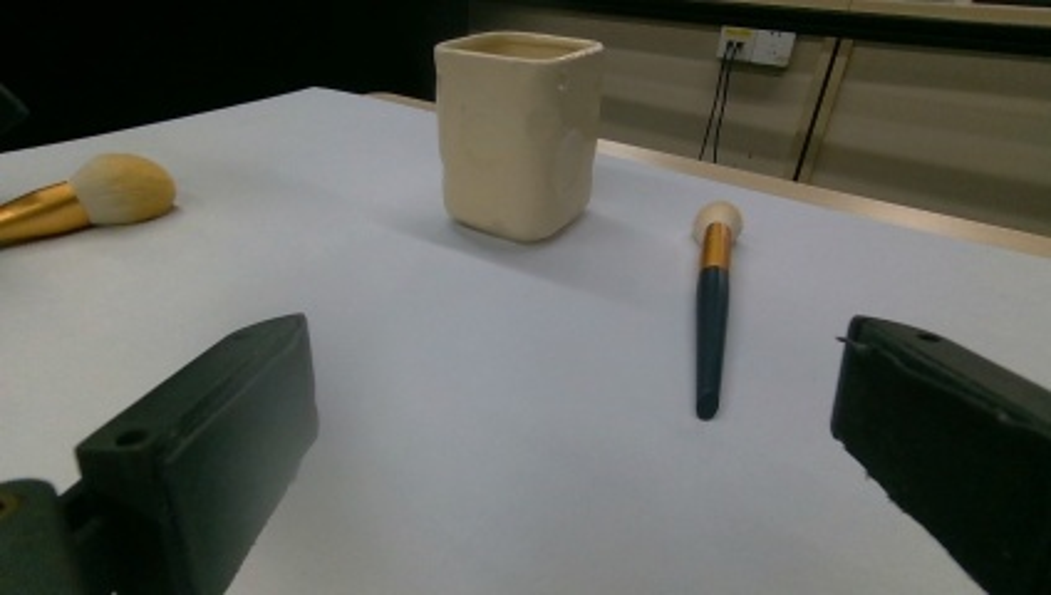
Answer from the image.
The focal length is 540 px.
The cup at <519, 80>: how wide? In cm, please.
9.5 cm.

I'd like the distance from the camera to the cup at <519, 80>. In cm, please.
27.6 cm.

